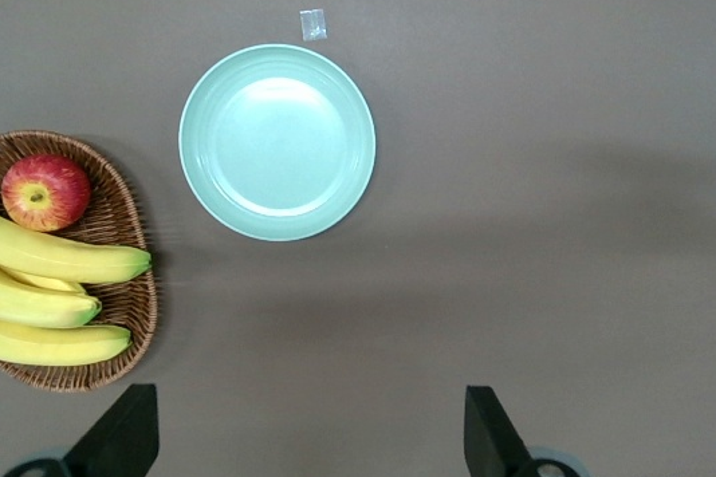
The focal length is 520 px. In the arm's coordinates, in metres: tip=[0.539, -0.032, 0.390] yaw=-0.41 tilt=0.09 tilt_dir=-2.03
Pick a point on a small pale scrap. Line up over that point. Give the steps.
Small pale scrap: pixel (313, 26)
Going straight down, the gripper lands at: (337, 195)
Error right in the image ≈ -0.021 m
Error up in the image ≈ 0.173 m
Image right, in the arm's axes = (cos(yaw), sin(yaw)) = (cos(-0.41), sin(-0.41)) = (0.917, -0.399)
Image up, in the arm's axes = (-sin(yaw), cos(yaw)) = (0.399, 0.917)
Move = error right × image right + error up × image up = -0.021 × (0.917, -0.399) + 0.173 × (0.399, 0.917) = (0.050, 0.167) m
Goal = tip + move = (0.539, -0.032) + (0.050, 0.167) = (0.589, 0.135) m
Distance to move = √(0.050² + 0.167²) = 0.174 m
Already lined up (within 0.02 m)? 0.174 ≥ 0.02, so no
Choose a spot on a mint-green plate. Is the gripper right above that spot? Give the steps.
Mint-green plate: pixel (278, 127)
Going straight down, the gripper lands at: (337, 195)
Error right in the image ≈ -0.059 m
Error up in the image ≈ 0.071 m
Image right, in the arm's axes = (cos(yaw), sin(yaw)) = (cos(-0.41), sin(-0.41)) = (0.917, -0.399)
Image up, in the arm's axes = (-sin(yaw), cos(yaw)) = (0.399, 0.917)
Move = error right × image right + error up × image up = -0.059 × (0.917, -0.399) + 0.071 × (0.399, 0.917) = (-0.026, 0.089) m
Goal = tip + move = (0.539, -0.032) + (-0.026, 0.089) = (0.513, 0.057) m
Distance to move = √((-0.026)² + 0.089²) = 0.093 m
Lined up (within 0.02 m)? 0.093 ≥ 0.02, so no
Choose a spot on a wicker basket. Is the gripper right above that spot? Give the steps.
Wicker basket: pixel (110, 220)
Going straight down, the gripper lands at: (337, 195)
Error right in the image ≈ -0.239 m
Error up in the image ≈ -0.020 m
Image right, in the arm's axes = (cos(yaw), sin(yaw)) = (cos(-0.41), sin(-0.41)) = (0.917, -0.399)
Image up, in the arm's axes = (-sin(yaw), cos(yaw)) = (0.399, 0.917)
Move = error right × image right + error up × image up = -0.239 × (0.917, -0.399) + (-0.020) × (0.399, 0.917) = (-0.227, 0.077) m
Goal = tip + move = (0.539, -0.032) + (-0.227, 0.077) = (0.312, 0.045) m
Distance to move = √((-0.227)² + 0.077²) = 0.240 m
Lined up (within 0.02 m)? 0.240 ≥ 0.02, so no
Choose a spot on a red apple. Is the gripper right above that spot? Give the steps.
Red apple: pixel (44, 186)
Going straight down, the gripper lands at: (337, 195)
Error right in the image ≈ -0.270 m
Error up in the image ≈ 0.024 m
Image right, in the arm's axes = (cos(yaw), sin(yaw)) = (cos(-0.41), sin(-0.41)) = (0.917, -0.399)
Image up, in the arm's axes = (-sin(yaw), cos(yaw)) = (0.399, 0.917)
Move = error right × image right + error up × image up = -0.270 × (0.917, -0.399) + 0.024 × (0.399, 0.917) = (-0.238, 0.130) m
Goal = tip + move = (0.539, -0.032) + (-0.238, 0.130) = (0.301, 0.098) m
Distance to move = √((-0.238)² + 0.130²) = 0.271 m
Lined up (within 0.02 m)? 0.271 ≥ 0.02, so no
